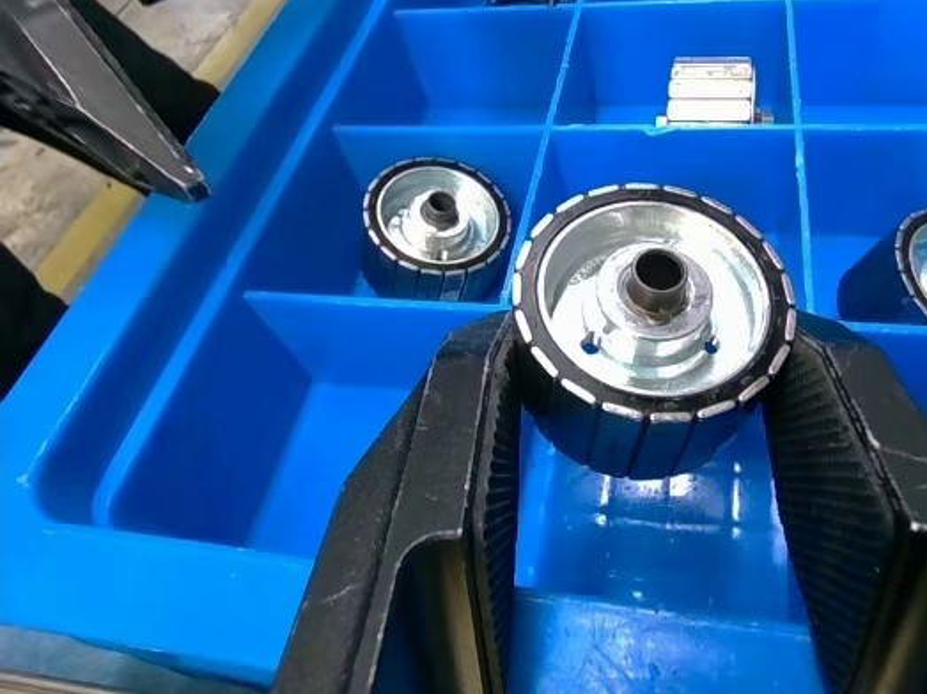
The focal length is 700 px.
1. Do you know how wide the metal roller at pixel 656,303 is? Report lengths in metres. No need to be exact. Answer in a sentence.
The real width of the metal roller at pixel 656,303 is roughly 0.03 m.
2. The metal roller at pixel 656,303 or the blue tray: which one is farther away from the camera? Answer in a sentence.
In this photo, of the metal roller at pixel 656,303 and the blue tray, the more distant one is the blue tray.
